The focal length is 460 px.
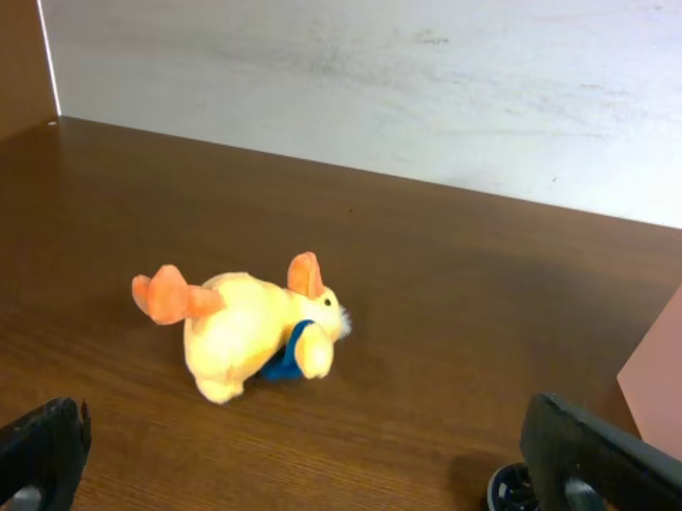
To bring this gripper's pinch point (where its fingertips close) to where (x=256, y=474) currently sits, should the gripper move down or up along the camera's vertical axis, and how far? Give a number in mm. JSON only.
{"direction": "down", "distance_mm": 88}

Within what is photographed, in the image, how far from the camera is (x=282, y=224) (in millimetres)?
485

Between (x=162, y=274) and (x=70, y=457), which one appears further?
(x=162, y=274)

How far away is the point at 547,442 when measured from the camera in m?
0.089

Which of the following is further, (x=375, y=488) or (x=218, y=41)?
(x=218, y=41)

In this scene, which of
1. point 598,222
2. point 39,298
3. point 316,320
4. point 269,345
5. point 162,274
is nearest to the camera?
point 162,274

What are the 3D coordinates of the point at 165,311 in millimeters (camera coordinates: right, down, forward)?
(-96, 31, 245)

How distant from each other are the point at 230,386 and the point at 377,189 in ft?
1.183

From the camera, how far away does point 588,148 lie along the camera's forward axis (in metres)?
0.567

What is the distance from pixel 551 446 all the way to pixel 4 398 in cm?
31.0

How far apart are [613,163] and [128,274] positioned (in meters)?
0.554

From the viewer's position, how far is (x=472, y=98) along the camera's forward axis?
22.18 inches

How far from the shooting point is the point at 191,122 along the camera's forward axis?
25.51 inches

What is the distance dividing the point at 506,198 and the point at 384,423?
407 mm

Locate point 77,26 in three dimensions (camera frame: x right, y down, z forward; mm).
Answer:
(-368, -320, 615)

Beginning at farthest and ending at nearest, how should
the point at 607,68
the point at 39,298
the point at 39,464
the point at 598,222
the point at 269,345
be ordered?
the point at 598,222
the point at 607,68
the point at 39,298
the point at 269,345
the point at 39,464

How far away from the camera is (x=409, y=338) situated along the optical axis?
363 millimetres

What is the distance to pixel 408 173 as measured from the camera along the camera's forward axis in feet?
2.050

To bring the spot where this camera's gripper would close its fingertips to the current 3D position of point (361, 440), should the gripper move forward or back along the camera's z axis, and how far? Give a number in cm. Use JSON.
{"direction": "forward", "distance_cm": 18.5}

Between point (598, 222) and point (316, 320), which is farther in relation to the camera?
point (598, 222)

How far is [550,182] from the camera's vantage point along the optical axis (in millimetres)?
596

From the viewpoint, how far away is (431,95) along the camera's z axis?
57.0 centimetres

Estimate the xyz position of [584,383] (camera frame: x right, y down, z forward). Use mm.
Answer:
(177, 94, 347)

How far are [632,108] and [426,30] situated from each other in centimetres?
24.7

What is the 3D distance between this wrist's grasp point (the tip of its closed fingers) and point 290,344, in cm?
20.2

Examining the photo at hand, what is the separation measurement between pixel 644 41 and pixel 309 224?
402mm

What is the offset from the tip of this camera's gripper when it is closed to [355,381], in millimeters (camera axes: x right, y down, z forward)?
(17, 53, 224)
